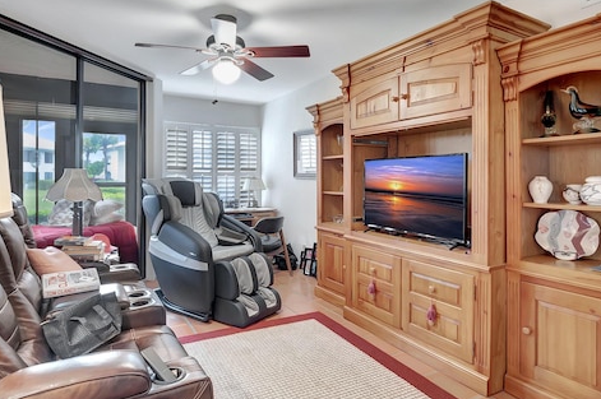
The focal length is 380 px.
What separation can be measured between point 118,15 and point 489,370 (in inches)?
139

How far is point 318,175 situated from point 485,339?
2.26 metres

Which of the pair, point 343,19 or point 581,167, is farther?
point 343,19

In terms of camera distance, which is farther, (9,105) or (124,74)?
(124,74)

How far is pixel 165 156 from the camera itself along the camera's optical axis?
18.2ft

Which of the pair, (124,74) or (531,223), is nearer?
(531,223)

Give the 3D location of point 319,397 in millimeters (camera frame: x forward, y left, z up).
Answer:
(2265, -108, -1128)

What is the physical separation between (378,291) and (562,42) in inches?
81.3

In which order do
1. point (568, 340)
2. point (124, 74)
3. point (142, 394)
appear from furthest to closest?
1. point (124, 74)
2. point (568, 340)
3. point (142, 394)

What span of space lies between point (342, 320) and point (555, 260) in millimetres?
1787

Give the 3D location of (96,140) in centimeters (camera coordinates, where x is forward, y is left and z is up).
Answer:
(407, 221, 64)

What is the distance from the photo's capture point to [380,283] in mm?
3092

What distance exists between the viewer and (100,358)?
118cm

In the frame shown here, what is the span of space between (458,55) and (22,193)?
3.58 meters

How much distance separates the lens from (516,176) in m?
2.28

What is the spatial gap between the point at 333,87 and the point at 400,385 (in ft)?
10.7

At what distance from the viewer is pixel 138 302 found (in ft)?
7.07

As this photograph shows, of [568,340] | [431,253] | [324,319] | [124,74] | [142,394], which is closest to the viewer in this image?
[142,394]

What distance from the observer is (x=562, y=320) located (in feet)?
6.89

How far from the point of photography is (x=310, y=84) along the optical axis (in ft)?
16.3

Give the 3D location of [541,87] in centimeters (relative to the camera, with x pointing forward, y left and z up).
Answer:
(234, -148, 69)

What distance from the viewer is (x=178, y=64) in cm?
410

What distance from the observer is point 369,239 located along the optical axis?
10.5 feet
